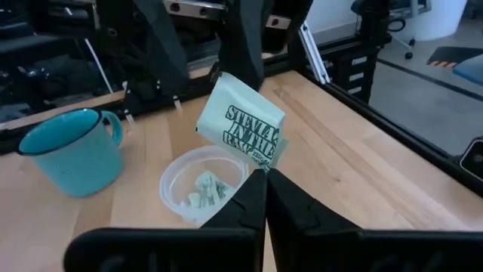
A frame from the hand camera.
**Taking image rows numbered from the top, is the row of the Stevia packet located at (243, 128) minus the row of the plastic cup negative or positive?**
Negative

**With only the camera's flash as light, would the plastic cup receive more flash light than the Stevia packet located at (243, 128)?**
No

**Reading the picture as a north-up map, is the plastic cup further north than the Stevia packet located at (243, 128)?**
No

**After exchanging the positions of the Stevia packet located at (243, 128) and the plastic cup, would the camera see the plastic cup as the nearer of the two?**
Yes

